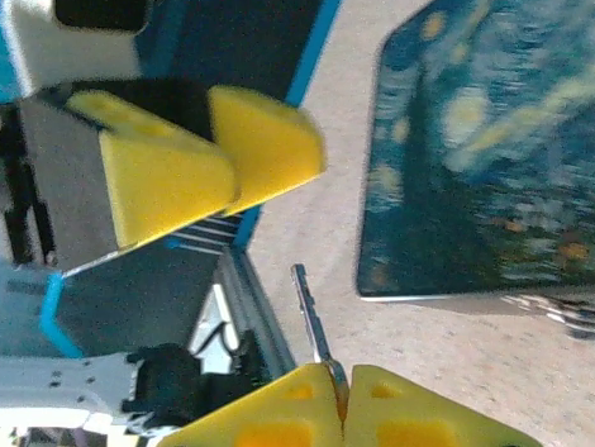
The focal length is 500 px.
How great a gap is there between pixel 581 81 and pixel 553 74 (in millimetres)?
15

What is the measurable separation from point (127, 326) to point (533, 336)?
28.42 inches

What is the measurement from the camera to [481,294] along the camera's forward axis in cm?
20.6

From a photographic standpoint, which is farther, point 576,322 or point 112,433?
point 112,433

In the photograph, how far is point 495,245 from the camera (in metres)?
0.203

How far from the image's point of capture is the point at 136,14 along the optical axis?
0.202 m

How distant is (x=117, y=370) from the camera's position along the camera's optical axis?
0.501 meters

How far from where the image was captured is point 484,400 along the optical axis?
11.67 inches

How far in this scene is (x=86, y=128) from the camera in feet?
0.480

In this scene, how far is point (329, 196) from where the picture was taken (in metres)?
0.542

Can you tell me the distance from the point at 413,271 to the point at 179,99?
139mm

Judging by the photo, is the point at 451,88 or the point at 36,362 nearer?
the point at 451,88

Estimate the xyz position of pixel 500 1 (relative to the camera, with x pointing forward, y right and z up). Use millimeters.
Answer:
(231, 99, 109)

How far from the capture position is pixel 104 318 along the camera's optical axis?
83.2cm

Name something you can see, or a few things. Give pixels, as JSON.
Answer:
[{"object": "key", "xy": [308, 312]}]

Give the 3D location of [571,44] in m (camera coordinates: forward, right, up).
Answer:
(0.188, 0.110, 0.072)

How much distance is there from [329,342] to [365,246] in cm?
20.8

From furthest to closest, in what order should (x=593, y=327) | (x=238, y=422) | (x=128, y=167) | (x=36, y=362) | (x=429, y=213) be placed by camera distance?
(x=36, y=362)
(x=429, y=213)
(x=593, y=327)
(x=128, y=167)
(x=238, y=422)
